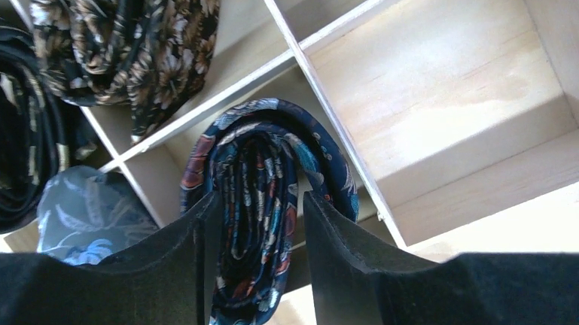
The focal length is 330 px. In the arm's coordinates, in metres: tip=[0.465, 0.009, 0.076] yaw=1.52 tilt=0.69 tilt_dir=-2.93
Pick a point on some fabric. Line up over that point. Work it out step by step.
Fabric: pixel (125, 31)
Spot straight below the gripper: (270, 185)
Offset right in the image ≈ -0.055 m
Offset up in the image ≈ 0.072 m
Image right, in the arm's axes = (cos(yaw), sin(yaw)) = (cos(1.52), sin(1.52)) = (0.051, 0.999)
Image up, in the arm's axes = (-sin(yaw), cos(yaw)) = (-0.999, 0.051)
Move = offset right × image right + offset up × image up = -0.055 × (0.051, 0.999) + 0.072 × (-0.999, 0.051) = (-0.075, -0.051) m
Target = tip + move = (0.465, 0.009) + (-0.075, -0.051) = (0.390, -0.042) m
Distance to move = √((-0.075)² + (-0.051)²) = 0.091 m
Lined up already (within 0.02 m)? 0.091 ≥ 0.02, so no
